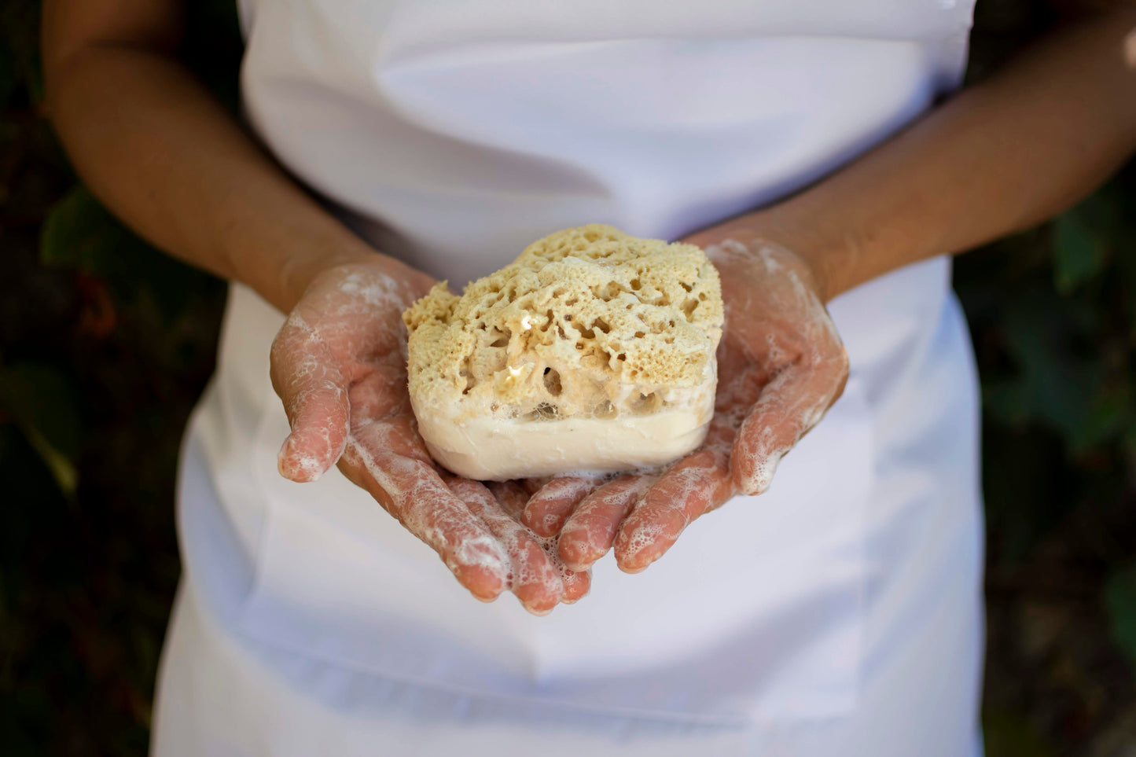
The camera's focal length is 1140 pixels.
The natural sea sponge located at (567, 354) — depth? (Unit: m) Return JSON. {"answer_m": 0.38}
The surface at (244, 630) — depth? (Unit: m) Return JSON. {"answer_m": 0.45}
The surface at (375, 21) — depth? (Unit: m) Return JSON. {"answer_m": 0.40}
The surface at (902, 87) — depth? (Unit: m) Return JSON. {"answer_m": 0.46}
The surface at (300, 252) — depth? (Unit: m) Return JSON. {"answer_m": 0.43}
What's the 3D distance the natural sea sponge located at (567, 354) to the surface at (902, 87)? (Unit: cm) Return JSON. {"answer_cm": 19}
